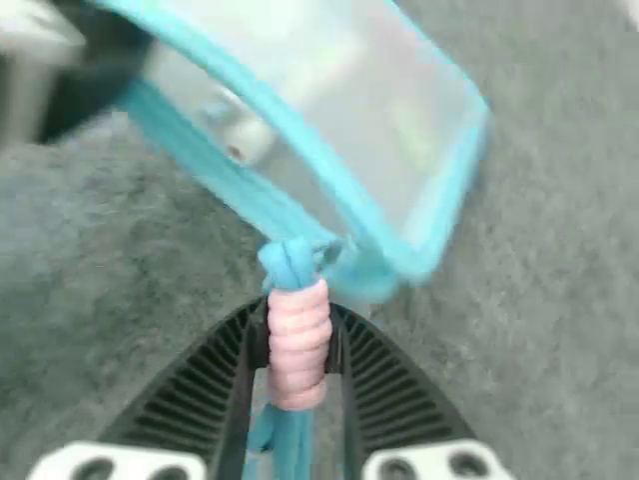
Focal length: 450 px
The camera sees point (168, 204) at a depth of 0.240 metres.
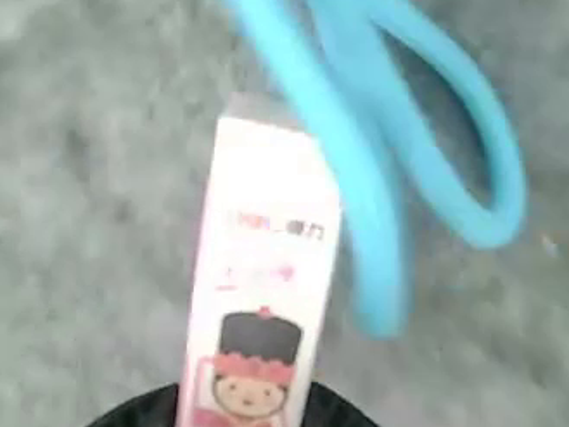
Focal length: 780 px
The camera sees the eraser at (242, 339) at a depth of 0.112 metres.
